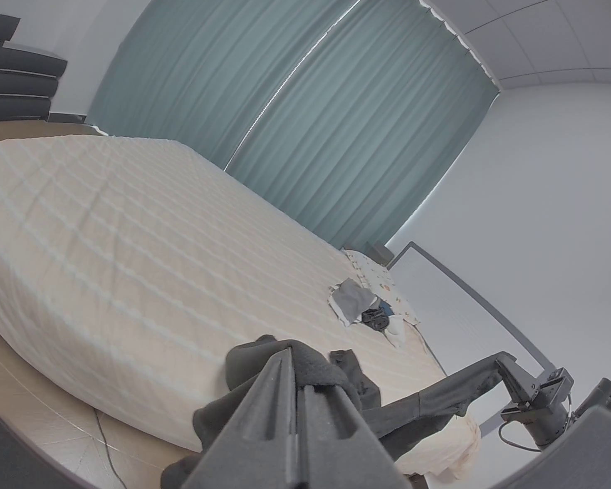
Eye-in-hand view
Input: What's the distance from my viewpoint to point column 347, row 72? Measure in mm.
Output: around 1520 mm
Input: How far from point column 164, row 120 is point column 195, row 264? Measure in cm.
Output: around 182.8 cm
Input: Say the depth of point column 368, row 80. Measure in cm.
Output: around 155.9 cm
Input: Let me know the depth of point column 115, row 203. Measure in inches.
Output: around 17.3 in
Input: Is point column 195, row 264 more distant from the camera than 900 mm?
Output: nope
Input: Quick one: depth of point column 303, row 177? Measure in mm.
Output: around 1866 mm
